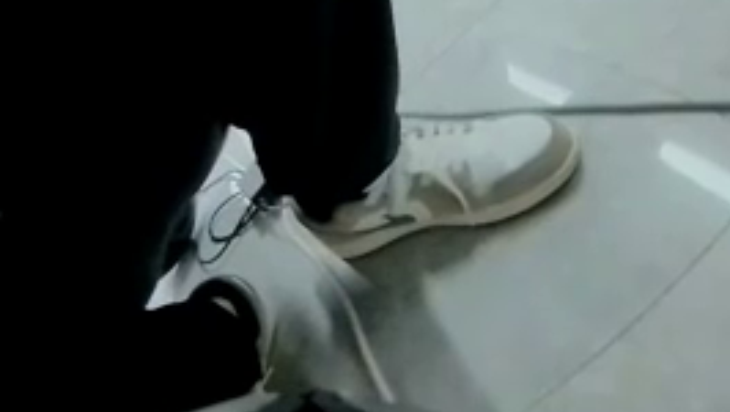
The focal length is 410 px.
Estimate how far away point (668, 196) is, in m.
0.241
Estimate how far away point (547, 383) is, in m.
0.237
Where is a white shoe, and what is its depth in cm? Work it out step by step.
Pixel: (462, 177)
Opposite edges: (338, 206), (577, 145)
Size in the image = √((577 − 338)² + (206 − 145)²) = 247 px
Real size ≈ 21.0 cm
Depth = focal length × real size / size in the image = 410 × 21.0 / 247 = 34.9 cm
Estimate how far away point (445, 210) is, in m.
0.340
